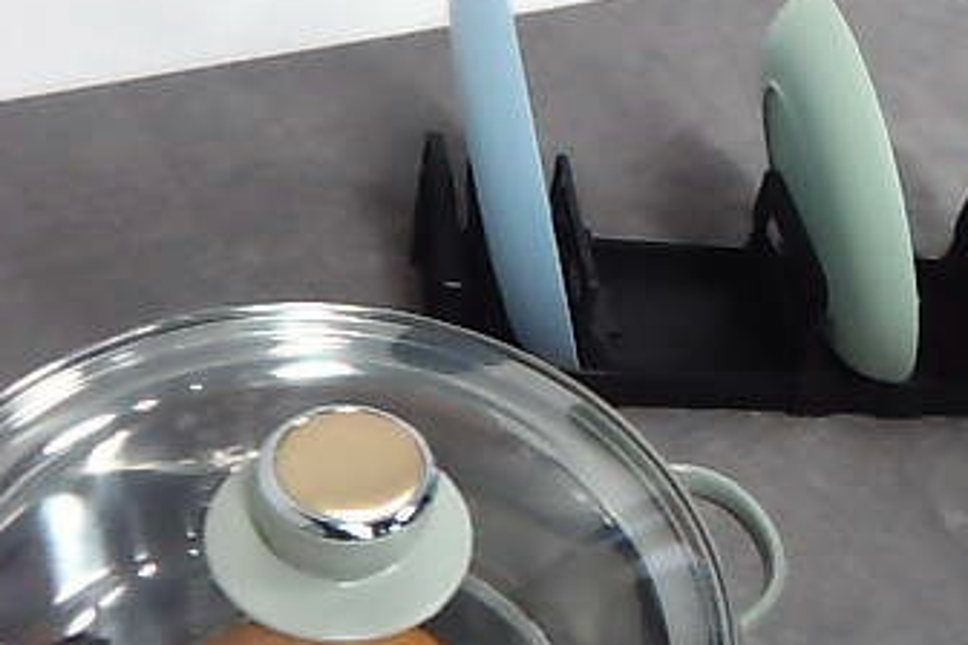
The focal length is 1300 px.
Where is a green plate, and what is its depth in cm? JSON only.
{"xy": [822, 116], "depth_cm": 56.8}
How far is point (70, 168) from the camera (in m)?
0.705
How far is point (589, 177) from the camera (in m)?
0.803
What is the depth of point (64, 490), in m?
0.407
